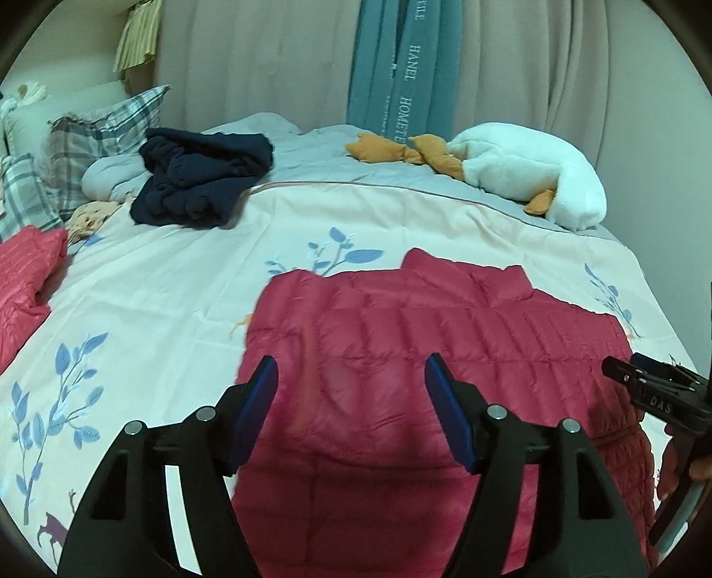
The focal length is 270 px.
Compare the depth of the dark navy garment at column 200, row 178 and the red quilted puffer jacket at column 445, row 338; which is closer to the camera?
(A) the dark navy garment
(B) the red quilted puffer jacket
Answer:
(B) the red quilted puffer jacket
Compare the depth of the pink printed cover at column 169, row 285 and the surface at column 271, row 432; which is closer to the camera?
(A) the pink printed cover at column 169, row 285
(B) the surface at column 271, row 432
Answer:
(B) the surface at column 271, row 432
Compare the depth of the surface at column 583, row 296 and the surface at column 228, row 375; which is closer to the camera?
(A) the surface at column 583, row 296
(B) the surface at column 228, row 375
Answer:
(B) the surface at column 228, row 375
Compare the depth of the surface at column 569, row 203 and the surface at column 564, row 351; which is closer to the camera?
(A) the surface at column 564, row 351
(B) the surface at column 569, row 203
Answer:
(A) the surface at column 564, row 351
Give me the depth of the surface at column 236, row 174.
(A) 0.435 meters
(B) 0.212 meters
Answer:
(A) 0.435 meters
How far is the surface at column 458, row 237 from where the picture was taken?
(A) 0.471 meters
(B) 0.249 meters
Answer:
(A) 0.471 meters
Length of the straight line joining the dark navy garment at column 200, row 178 and the red quilted puffer jacket at column 445, row 338?
(A) 1.573 meters
(B) 0.455 meters
(C) 0.846 meters
Answer:
(B) 0.455 meters
